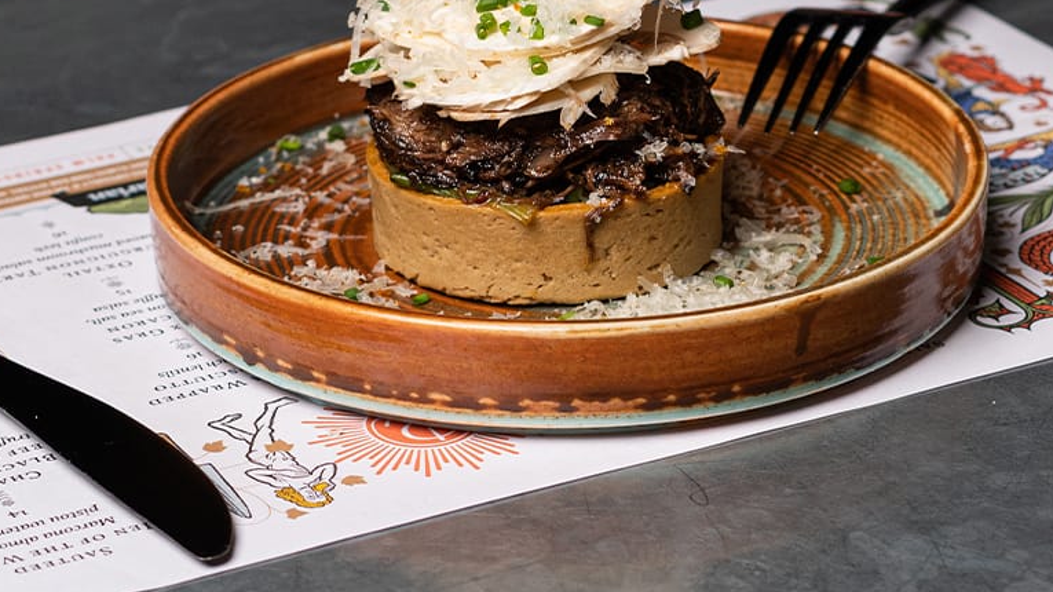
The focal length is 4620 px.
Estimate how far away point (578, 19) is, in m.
0.904
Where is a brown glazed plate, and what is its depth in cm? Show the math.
Location: (554, 357)
Edges: (164, 267), (977, 259)
Apparent span = √((977 - 164)² + (267 - 259)²) = 813 px
Actual span ≈ 15.7 cm
Distance from the camera = focal length · actual span / apparent span = 4620 · 15.7 / 813 = 89.2 cm
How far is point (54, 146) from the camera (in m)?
1.028
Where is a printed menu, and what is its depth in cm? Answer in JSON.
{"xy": [310, 471], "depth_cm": 87.0}
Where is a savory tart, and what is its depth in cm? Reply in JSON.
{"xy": [544, 108], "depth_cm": 90.6}
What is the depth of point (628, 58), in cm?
91.2
